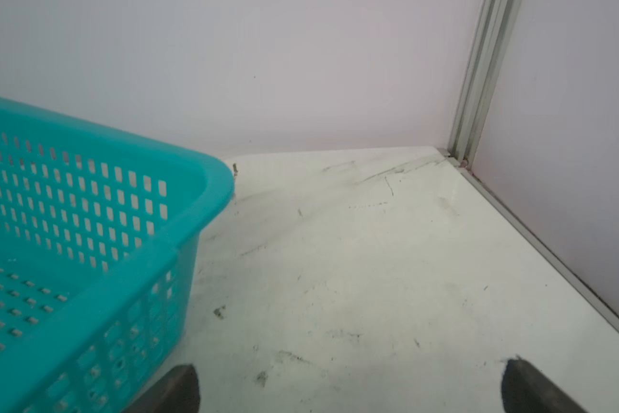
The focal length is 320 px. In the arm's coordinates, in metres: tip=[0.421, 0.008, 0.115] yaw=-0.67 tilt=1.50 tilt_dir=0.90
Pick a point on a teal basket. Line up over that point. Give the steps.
Teal basket: at (50, 213)
Where the gripper would land: below the picture
Error right in the picture ~ -0.200 m
Error up in the picture ~ 0.130 m
Picture right, in the arm's axes = (cos(yaw), sin(yaw)) = (cos(-0.67), sin(-0.67)) = (0.784, -0.621)
Picture up, in the arm's axes = (-sin(yaw), cos(yaw)) = (0.621, 0.784)
Move = error right * picture right + error up * picture up = -0.200 * (0.784, -0.621) + 0.130 * (0.621, 0.784) = (-0.076, 0.226) m
Goal = tip + move = (0.421, 0.008) + (-0.076, 0.226) = (0.345, 0.234) m
Length of the move = sqrt((-0.076)**2 + 0.226**2) = 0.238 m
Lined up to begin with (within 0.02 m)? 0.238 >= 0.02, so no
